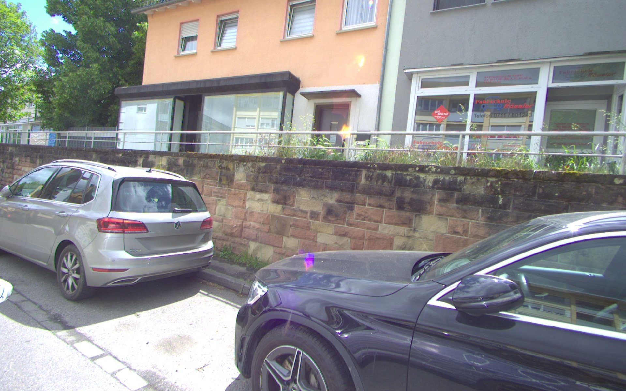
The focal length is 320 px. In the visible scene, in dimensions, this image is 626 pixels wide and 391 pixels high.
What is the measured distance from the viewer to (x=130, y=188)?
377cm

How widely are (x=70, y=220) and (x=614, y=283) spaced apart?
5.14 metres

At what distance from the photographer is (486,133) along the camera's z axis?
3.90 metres

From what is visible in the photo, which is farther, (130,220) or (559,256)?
(130,220)

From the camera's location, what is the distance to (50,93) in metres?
16.7

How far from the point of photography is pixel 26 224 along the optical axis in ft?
13.7

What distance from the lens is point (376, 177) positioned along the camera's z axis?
176 inches

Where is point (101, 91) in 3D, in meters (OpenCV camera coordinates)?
(-9.28, -4.75, 14.04)

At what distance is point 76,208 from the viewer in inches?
148

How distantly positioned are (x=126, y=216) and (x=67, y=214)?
0.79m

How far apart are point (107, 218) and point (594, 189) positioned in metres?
5.16

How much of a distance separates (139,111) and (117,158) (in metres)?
6.41

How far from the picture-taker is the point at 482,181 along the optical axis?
151 inches

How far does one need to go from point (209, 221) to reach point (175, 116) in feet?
29.4

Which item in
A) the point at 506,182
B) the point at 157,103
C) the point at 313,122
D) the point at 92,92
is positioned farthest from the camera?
the point at 92,92

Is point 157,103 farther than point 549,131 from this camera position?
Yes

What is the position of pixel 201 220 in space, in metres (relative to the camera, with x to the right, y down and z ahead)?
(-1.54, 0.22, 4.39)

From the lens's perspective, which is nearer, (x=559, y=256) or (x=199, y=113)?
(x=559, y=256)

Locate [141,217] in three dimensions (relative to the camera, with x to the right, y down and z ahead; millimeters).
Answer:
(-1979, 149, 3675)

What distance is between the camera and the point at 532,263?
150cm

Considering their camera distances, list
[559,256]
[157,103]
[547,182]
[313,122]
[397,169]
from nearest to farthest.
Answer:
1. [559,256]
2. [547,182]
3. [397,169]
4. [313,122]
5. [157,103]

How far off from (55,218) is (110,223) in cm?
86

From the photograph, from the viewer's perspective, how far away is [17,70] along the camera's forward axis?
1883 cm
